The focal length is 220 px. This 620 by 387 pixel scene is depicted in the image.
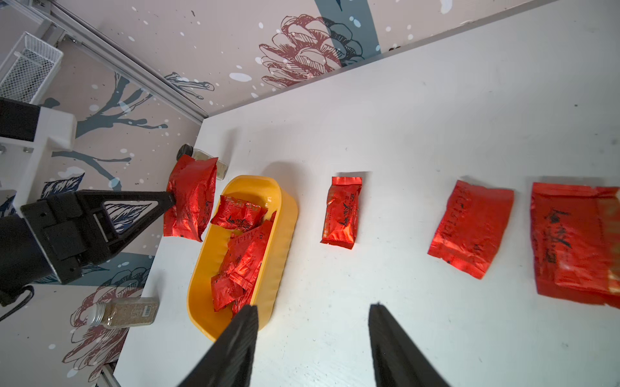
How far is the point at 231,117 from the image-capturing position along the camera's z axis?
0.636 metres

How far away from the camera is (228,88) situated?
0.627 metres

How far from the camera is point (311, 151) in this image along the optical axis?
1.392ft

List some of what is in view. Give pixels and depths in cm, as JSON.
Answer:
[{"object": "bench", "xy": [436, 133], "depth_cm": 30.8}]

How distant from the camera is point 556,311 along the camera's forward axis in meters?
0.199

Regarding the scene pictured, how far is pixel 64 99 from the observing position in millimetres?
515

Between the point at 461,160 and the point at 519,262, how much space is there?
0.400ft

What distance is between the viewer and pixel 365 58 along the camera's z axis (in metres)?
0.462

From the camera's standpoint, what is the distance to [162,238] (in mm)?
624

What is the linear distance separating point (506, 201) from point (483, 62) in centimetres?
19.7

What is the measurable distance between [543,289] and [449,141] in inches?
7.03

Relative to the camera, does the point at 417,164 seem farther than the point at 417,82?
No

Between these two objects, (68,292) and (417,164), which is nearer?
(417,164)

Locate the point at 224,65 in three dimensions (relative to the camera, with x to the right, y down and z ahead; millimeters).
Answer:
(-222, -303, 560)

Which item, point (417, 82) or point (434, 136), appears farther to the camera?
point (417, 82)

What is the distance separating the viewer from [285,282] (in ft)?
1.188

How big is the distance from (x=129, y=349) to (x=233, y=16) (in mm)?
765

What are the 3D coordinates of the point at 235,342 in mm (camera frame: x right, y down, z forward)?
(-25, 46, 71)
